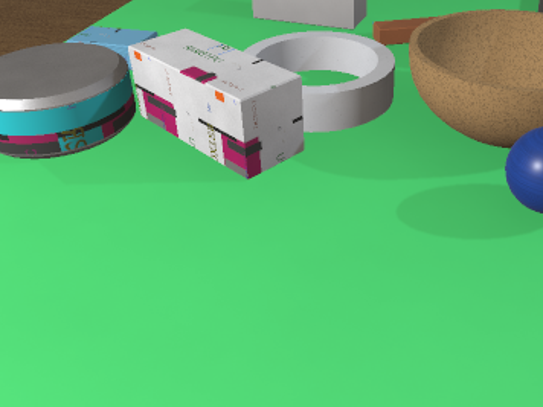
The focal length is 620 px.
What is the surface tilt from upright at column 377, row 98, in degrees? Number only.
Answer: 0
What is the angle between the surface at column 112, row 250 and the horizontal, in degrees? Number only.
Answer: 0
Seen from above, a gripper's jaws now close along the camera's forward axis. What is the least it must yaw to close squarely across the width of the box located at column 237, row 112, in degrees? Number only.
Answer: 49
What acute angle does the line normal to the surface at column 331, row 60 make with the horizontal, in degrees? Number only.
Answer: 0
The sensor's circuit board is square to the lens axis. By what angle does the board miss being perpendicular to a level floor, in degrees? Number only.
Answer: 36
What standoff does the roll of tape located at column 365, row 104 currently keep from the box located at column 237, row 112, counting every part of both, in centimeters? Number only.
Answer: 0.5
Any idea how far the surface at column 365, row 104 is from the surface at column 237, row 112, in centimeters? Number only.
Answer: 8.8
